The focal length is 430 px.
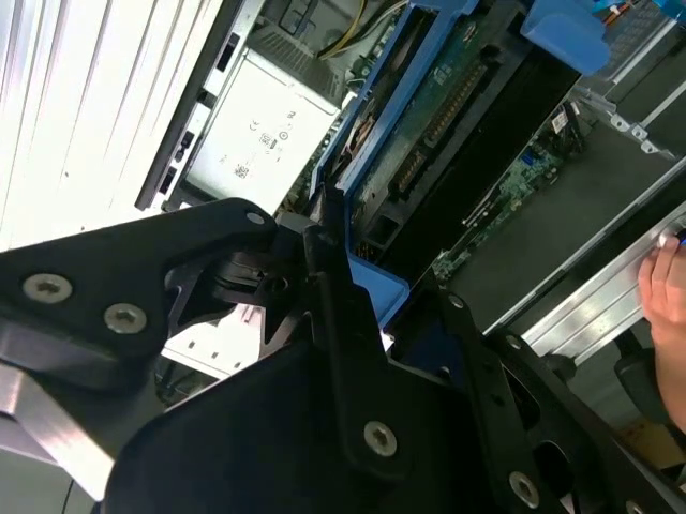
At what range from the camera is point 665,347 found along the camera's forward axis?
61.7 cm

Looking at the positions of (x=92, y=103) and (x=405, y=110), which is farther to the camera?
(x=92, y=103)

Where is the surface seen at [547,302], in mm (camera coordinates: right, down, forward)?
(187, 43, 384)

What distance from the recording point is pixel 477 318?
1.445ft

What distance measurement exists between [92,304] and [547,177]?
1.631 feet

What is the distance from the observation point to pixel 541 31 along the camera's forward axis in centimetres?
9.2

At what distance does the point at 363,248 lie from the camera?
0.417 feet

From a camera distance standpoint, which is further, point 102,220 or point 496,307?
point 102,220

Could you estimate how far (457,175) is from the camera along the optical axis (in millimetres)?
113

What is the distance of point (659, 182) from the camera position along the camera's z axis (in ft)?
1.07

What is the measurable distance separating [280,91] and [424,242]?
0.745 ft

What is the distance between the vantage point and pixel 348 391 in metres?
0.07

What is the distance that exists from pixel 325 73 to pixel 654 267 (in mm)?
476

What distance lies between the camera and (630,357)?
0.73 m

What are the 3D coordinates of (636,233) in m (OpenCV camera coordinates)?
(0.241, -0.017, 0.343)

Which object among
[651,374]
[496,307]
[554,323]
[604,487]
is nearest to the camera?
[604,487]

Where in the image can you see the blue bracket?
(369, 284)

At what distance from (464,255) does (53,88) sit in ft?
1.70
